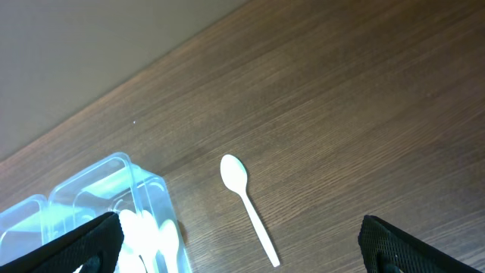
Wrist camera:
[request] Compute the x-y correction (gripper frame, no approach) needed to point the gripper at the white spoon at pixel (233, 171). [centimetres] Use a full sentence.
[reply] In the gripper's frame, pointing the fingers straight at the white spoon at pixel (233, 171) calls for a shift of 1.3 centimetres left and 13.1 centimetres down.
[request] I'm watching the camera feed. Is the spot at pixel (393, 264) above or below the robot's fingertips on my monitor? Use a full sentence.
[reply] The spot at pixel (393, 264) appears below the robot's fingertips in the 2D image.
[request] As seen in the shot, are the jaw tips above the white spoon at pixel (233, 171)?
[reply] No.
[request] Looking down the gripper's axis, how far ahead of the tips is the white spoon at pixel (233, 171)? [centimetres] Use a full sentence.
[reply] To be level with the white spoon at pixel (233, 171), the gripper must still advance 24.3 centimetres.
